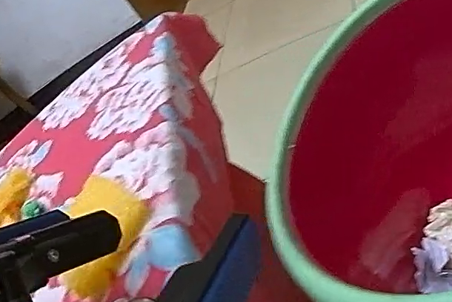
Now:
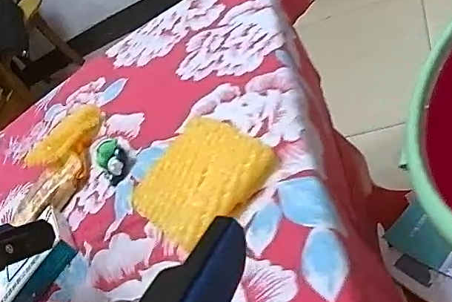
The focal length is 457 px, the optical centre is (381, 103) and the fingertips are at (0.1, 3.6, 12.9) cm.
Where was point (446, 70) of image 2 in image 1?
[312, 108]
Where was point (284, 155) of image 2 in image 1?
[155, 206]
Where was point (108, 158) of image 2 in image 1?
[31, 217]
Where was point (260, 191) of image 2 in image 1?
[136, 240]
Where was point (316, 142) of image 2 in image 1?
[189, 189]
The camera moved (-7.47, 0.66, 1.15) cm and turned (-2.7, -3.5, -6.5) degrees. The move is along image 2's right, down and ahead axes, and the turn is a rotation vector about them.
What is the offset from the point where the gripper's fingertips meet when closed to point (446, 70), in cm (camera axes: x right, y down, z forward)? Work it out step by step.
Match in image 1: (312, 108)
Lens distortion: small
Corrected for the turn = (312, 108) rotated by (2.7, 3.5, 6.5) degrees = (341, 80)
Disparity in x = 341 - 446 = -105 px
Pixels from centre = 341 - 381 = -40 px
Depth = (focal length × move right - pixels from centre × move ahead) / disparity = (457 × (-7.47) - (-40) × 1.15) / (-105) = (-3413.79 - (-46)) / (-105) = -3367.79 / (-105) = 32.1 cm
Right of the camera = (x - centre x) × depth / focal length = (446 - 381) × 32.1 / 457 = 4.6 cm
Down from the camera = (y - centre y) × depth / focal length = (70 - 103) × 32.1 / 457 = -2.3 cm
Offset = (right, down, depth) - fingertips = (4.6, -2.3, 32.1) - (0.1, 3.6, 12.9) = (4.5, -5.9, 19.2) cm
If I closed now, would that point be between the fingertips? no
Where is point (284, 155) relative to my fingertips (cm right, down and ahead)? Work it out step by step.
Match in image 1: (155, 206)
Lens distortion: too large to triangulate
Estimated depth ≈ 25.4 cm
Right of the camera = (x - centre x) × depth / focal length = (284 - 381) × 25.4 / 457 = -5.4 cm
Down from the camera = (y - centre y) × depth / focal length = (155 - 103) × 25.4 / 457 = 2.9 cm
Offset = (right, down, depth) - fingertips = (-5.4, 2.9, 25.4) - (0.1, 3.6, 12.9) = (-5.5, -0.7, 12.5) cm
If I closed now, would that point be between the fingertips? no
